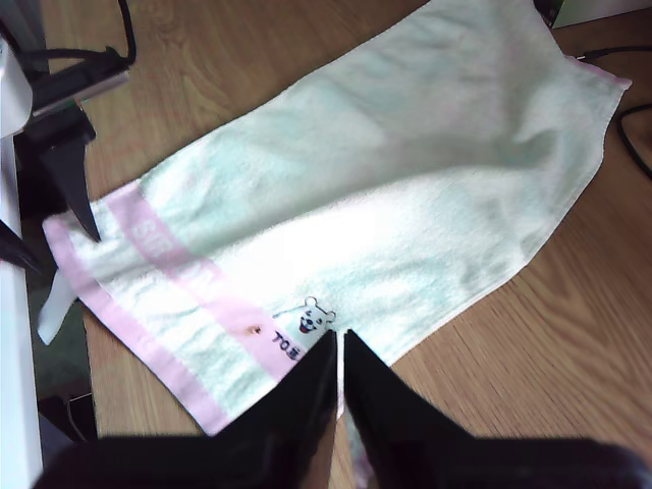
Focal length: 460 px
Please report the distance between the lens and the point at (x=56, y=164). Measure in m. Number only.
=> 0.243
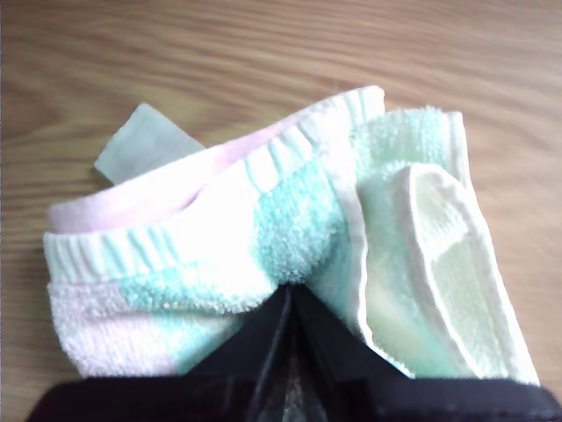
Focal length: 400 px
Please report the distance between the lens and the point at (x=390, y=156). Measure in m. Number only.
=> 0.117
